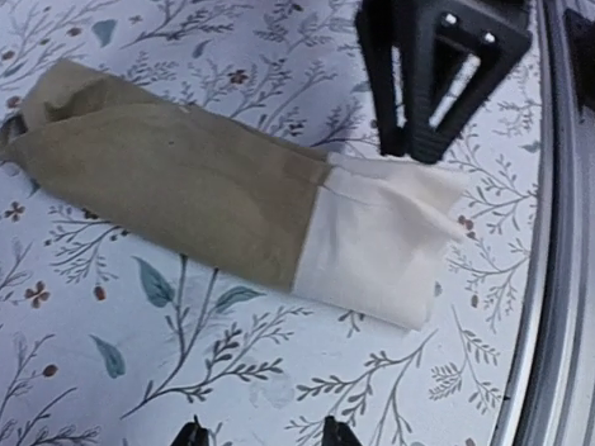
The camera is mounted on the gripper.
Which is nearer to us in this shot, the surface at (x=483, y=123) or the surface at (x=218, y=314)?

surface at (x=218, y=314)

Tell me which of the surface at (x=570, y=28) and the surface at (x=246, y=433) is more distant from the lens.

surface at (x=570, y=28)

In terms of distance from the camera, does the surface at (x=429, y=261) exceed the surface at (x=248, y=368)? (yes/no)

yes

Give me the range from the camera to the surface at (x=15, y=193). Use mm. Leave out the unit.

220

